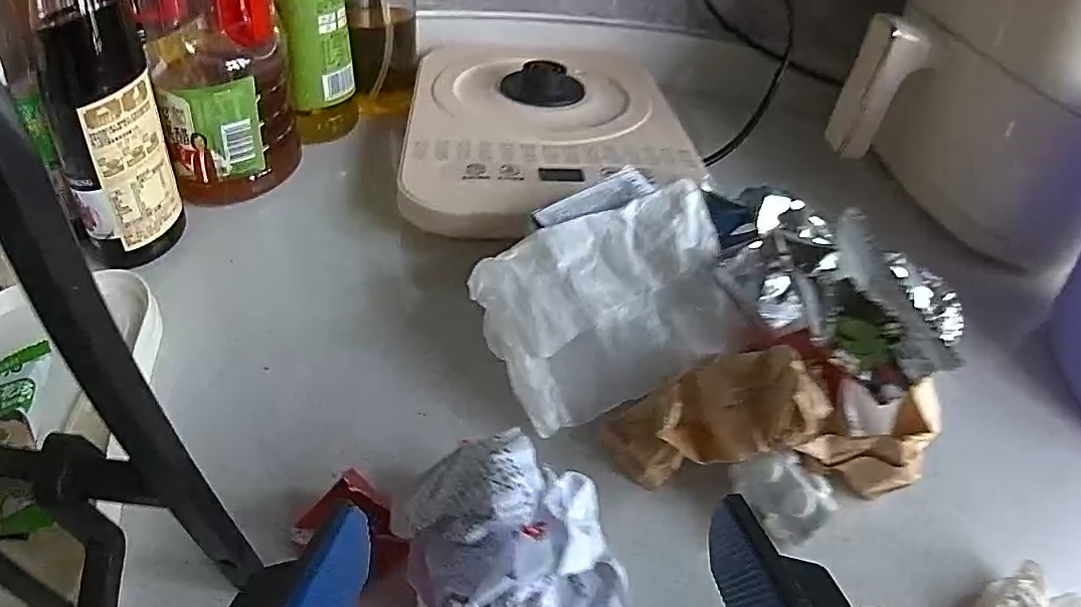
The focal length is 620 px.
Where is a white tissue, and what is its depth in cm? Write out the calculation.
Pixel: (599, 307)
Endpoints: (576, 218), (641, 395)
Span in the image = sqrt((641 - 576)^2 + (395 - 218)^2) = 189 px
True span: about 7.6 cm
Distance = focal length * true span / span in the image = 620 * 7.6 / 189 = 24.9 cm
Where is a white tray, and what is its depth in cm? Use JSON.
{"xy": [8, 329], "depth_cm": 22.4}
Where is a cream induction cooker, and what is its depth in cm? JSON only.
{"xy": [511, 134], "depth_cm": 34.3}
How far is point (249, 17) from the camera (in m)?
0.26
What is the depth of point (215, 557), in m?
0.16
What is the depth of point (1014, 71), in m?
0.27
